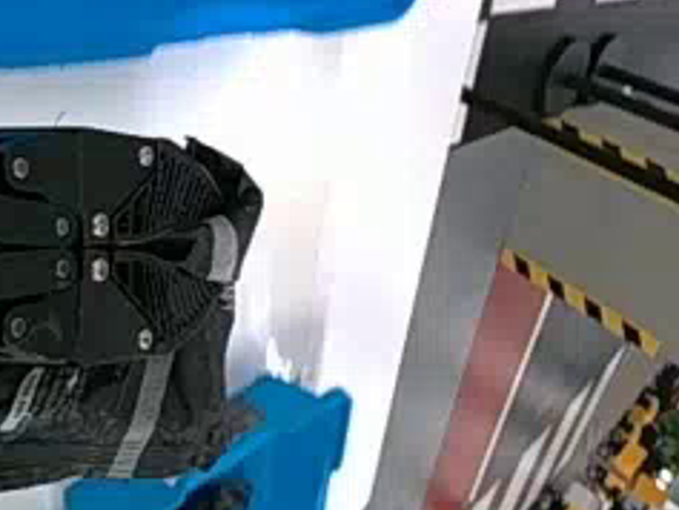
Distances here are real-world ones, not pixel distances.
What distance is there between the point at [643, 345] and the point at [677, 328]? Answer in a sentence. The point at [643, 345] and the point at [677, 328] are 0.17m apart.
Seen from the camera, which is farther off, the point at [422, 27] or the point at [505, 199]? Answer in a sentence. Comparing the point at [422, 27] with the point at [505, 199], the object at greater depth is the point at [505, 199].
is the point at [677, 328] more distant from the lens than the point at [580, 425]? no
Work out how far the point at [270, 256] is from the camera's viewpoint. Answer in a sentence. Along the camera's viewing axis, the point at [270, 256] is 0.48m out.
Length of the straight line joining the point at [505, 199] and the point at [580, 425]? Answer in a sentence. The actual distance between the point at [505, 199] and the point at [580, 425] is close to 5.12m.
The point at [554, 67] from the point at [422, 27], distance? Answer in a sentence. Taking depth into account, the point at [554, 67] and the point at [422, 27] are 2.00m apart.
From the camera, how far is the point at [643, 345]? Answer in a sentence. The distance between the lens and the point at [643, 345] is 2.40m.
